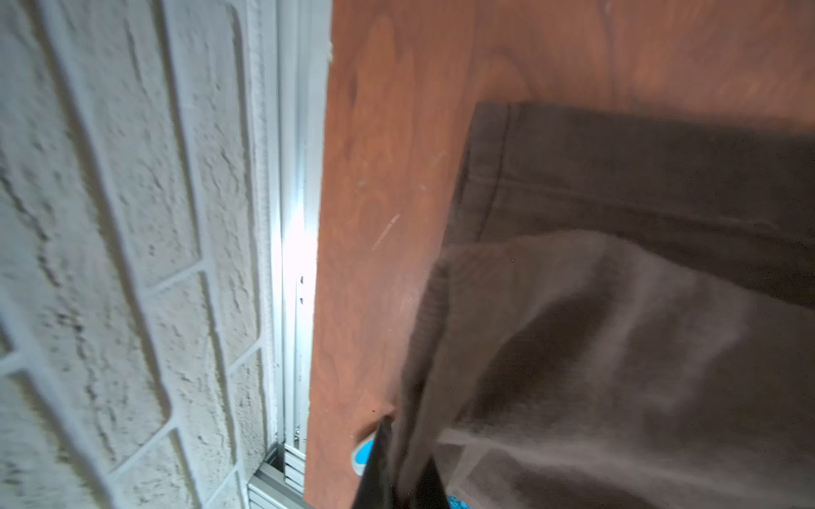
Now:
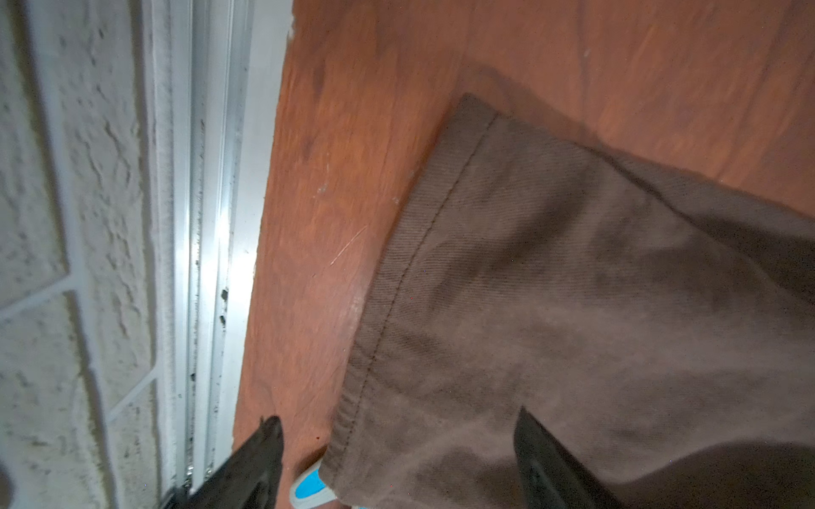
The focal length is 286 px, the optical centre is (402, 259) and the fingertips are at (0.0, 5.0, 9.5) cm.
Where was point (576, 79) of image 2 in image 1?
[599, 37]
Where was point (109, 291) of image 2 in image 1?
[226, 274]
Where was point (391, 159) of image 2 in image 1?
[415, 149]
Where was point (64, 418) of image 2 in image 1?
[200, 364]
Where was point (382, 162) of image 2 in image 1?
[408, 153]
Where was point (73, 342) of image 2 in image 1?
[204, 309]
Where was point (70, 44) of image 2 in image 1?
[200, 98]
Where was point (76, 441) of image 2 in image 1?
[207, 384]
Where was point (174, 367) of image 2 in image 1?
[273, 341]
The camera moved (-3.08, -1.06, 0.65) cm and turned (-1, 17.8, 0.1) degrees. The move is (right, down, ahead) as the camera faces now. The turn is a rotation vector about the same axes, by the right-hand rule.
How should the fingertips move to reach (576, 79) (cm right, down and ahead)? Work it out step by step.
Same point in image 1: (599, 37)
Lens distortion: small
Corrected for the turn = (599, 37) rotated by (1, -17.8, -0.1) degrees = (489, 61)
Disparity in x = 489 - 576 = -87 px
Pixels from centre = 489 - 402 = 87 px
Depth = (focal length * move right - pixels from centre * move ahead) / disparity = (286 * (-3.08) - 87 * 0.65) / (-87) = (-880.88 - 56.55) / (-87) = -937.43 / (-87) = 10.8 cm
Right of the camera: about 6.6 cm
Down from the camera: about -6.4 cm
Offset = (right, down, depth) - fingertips = (6.6, -6.4, 10.8) - (0.0, 5.0, 9.5) = (6.6, -11.4, 1.3) cm
Is that point where the fingertips would close? no
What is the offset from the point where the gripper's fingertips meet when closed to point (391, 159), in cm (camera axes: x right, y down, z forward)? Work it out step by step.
Same point in image 1: (415, 149)
Lens distortion: small
Corrected for the turn = (415, 149) rotated by (1, -17.8, -0.1) degrees = (324, 139)
Disparity in x = 324 - 391 = -67 px
Pixels from centre = 324 - 402 = -78 px
Depth = (focal length * move right - pixels from centre * move ahead) / disparity = (286 * (-3.08) - (-78) * 0.65) / (-67) = (-880.88 - (-50.7)) / (-67) = -830.18 / (-67) = 12.4 cm
Right of the camera: about -0.5 cm
Down from the camera: about -4.1 cm
Offset = (right, down, depth) - fingertips = (-0.5, -4.1, 12.4) - (0.0, 5.0, 9.5) = (-0.5, -9.1, 2.9) cm
Is that point where the fingertips would close? no
